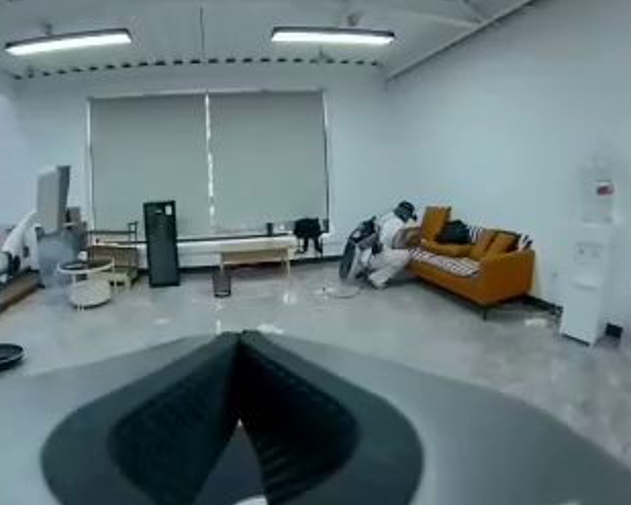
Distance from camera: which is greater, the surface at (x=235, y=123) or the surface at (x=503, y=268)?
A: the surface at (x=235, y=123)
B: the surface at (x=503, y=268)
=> A
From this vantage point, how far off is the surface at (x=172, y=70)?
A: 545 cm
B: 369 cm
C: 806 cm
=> B
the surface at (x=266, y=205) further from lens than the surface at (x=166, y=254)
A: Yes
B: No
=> A
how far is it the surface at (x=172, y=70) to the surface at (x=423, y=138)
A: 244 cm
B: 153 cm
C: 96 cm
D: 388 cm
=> D
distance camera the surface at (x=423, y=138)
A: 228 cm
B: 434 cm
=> B
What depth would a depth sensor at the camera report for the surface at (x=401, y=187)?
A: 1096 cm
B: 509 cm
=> B
